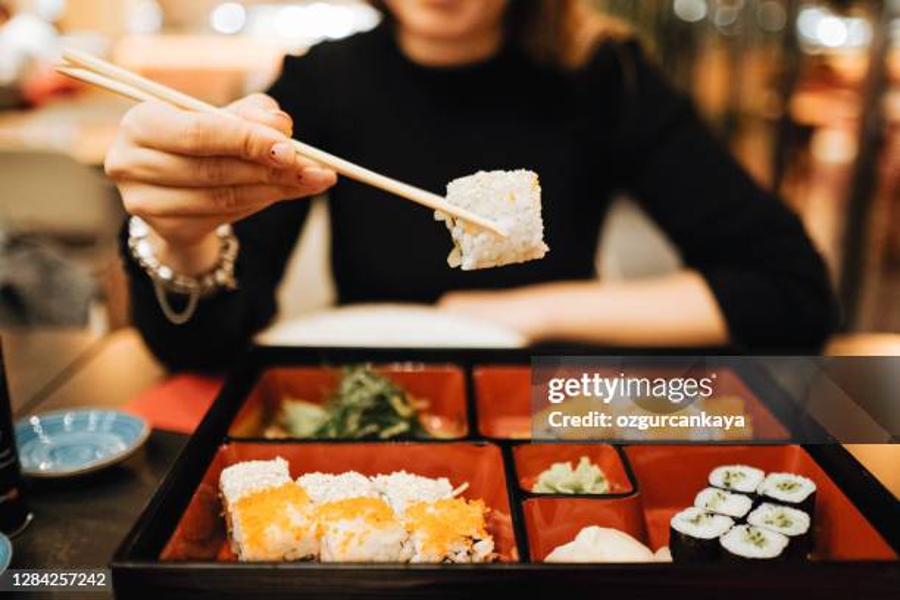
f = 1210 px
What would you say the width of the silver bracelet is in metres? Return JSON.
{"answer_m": 0.066}

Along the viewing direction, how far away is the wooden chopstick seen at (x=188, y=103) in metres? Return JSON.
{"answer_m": 0.545}

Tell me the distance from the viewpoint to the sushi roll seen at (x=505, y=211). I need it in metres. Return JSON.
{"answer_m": 0.531}

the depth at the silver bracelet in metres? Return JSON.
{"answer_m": 0.700}

